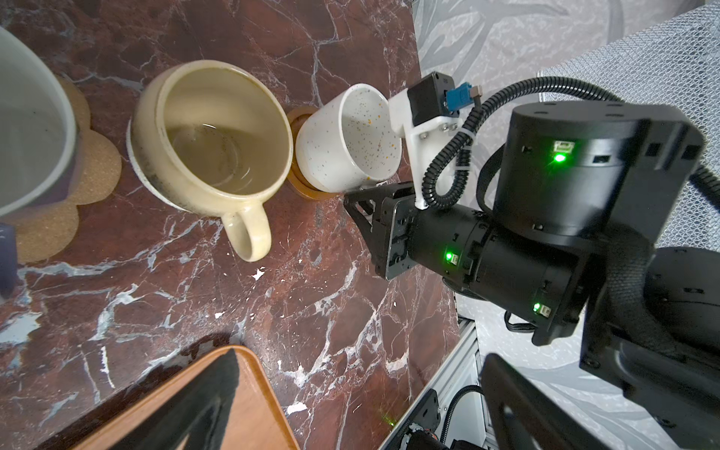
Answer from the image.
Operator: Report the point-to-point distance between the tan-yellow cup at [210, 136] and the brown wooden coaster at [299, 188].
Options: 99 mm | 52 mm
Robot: 99 mm
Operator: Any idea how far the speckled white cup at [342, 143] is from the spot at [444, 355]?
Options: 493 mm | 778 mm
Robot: 493 mm
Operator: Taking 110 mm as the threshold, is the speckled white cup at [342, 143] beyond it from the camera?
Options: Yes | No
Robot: Yes
